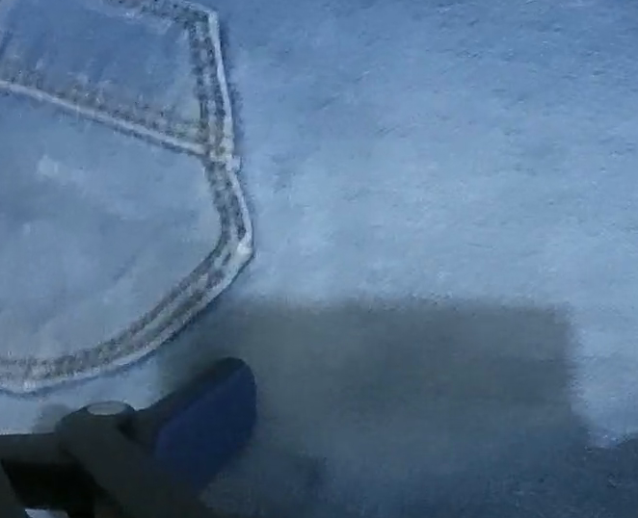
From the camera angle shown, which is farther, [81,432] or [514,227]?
[514,227]

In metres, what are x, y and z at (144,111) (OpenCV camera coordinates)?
(-0.039, -0.032, 0.153)

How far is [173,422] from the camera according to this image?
10.9 cm

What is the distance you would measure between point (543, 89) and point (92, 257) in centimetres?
9.9

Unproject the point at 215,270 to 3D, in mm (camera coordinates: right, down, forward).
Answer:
(-21, 2, 142)

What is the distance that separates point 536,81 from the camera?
134mm

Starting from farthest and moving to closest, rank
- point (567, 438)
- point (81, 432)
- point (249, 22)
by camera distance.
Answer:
1. point (249, 22)
2. point (567, 438)
3. point (81, 432)

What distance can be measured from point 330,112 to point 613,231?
0.202 feet

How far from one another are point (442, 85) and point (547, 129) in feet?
0.075

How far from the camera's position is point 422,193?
13.7cm

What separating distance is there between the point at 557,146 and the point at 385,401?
0.195 feet

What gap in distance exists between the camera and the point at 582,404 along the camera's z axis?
0.123 metres

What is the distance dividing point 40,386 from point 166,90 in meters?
0.069

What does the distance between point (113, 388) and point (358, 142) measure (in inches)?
2.78

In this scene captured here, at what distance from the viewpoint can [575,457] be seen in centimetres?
12.2

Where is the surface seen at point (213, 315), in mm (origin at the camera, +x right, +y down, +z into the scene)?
(-21, 11, 141)

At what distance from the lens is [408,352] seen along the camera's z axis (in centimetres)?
13.2

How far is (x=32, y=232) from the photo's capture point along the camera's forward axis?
0.488 feet

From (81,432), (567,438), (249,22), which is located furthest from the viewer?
(249,22)

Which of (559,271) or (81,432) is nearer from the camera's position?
(81,432)

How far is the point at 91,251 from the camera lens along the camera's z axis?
14.6 cm

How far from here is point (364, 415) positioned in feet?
0.434
